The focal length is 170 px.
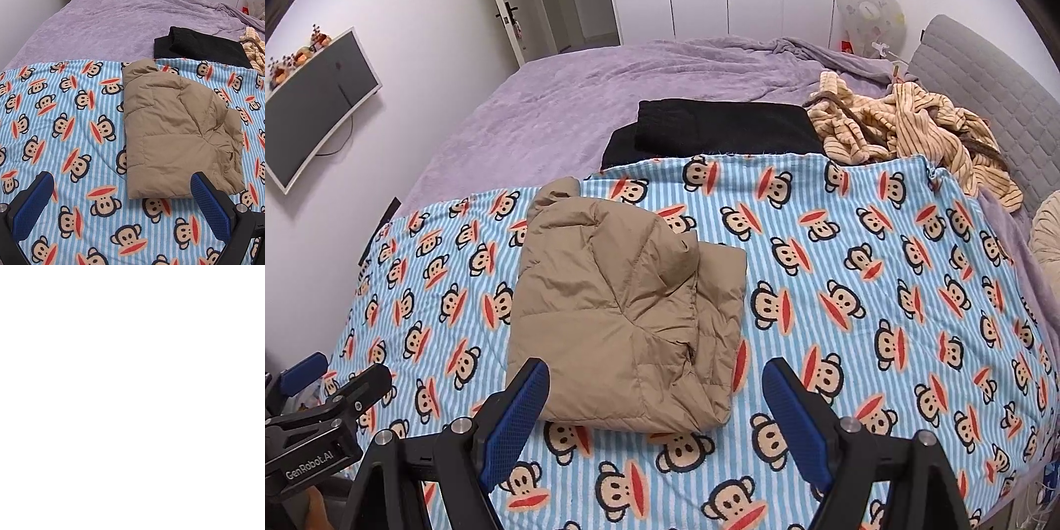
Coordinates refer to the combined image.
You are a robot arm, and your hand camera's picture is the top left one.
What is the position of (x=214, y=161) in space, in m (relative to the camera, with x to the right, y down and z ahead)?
(0.182, 0.066, 0.330)

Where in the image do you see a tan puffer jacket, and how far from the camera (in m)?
[176, 126], 0.351 m

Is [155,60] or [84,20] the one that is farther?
[84,20]

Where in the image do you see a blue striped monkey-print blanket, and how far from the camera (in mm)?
(56, 129), 453 mm

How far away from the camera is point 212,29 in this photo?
80.4cm

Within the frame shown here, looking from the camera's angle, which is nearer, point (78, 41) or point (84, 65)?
point (84, 65)

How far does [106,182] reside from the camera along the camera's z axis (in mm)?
394

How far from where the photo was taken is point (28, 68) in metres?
0.552

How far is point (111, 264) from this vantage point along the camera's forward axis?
28.6 centimetres

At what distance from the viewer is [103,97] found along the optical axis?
509 mm

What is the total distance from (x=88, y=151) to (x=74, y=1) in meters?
1.239

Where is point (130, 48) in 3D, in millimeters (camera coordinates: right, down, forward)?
(-3, -363, 655)

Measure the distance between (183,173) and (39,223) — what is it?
14.38 inches

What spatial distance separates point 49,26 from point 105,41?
1.323 ft

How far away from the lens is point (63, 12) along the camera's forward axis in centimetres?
83.8

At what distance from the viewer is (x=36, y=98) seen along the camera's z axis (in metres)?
0.497

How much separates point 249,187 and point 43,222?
579 mm

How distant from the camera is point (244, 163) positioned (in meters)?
0.425

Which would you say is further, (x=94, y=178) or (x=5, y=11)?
(x=5, y=11)
